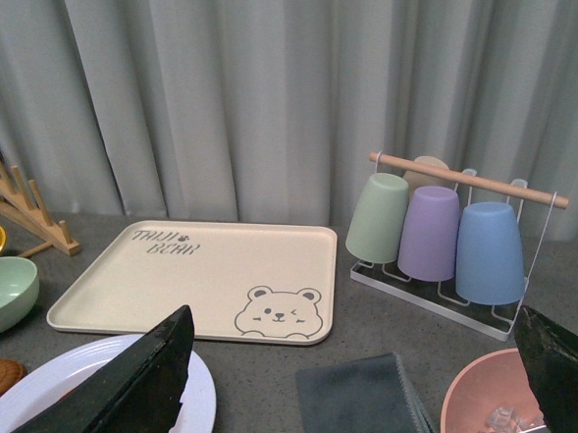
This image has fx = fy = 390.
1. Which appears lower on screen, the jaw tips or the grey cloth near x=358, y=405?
In the image, the grey cloth near x=358, y=405 appears lower than the jaw tips.
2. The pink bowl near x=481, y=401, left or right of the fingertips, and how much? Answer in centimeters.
Close to 14.2 centimeters to the right.
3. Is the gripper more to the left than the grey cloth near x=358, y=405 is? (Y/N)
Y.
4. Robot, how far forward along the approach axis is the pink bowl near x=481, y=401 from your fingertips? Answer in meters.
0.149 meters more.
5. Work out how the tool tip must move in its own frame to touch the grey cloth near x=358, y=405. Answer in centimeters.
It's 3.7 centimeters to the right, 28.8 centimeters down and 17.9 centimeters forward.
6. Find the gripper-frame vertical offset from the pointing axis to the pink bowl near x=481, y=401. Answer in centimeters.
In the gripper frame, the vertical correction needed to align with the pink bowl near x=481, y=401 is 24.0 centimeters down.
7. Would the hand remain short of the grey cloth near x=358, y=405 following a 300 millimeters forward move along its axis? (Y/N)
N.
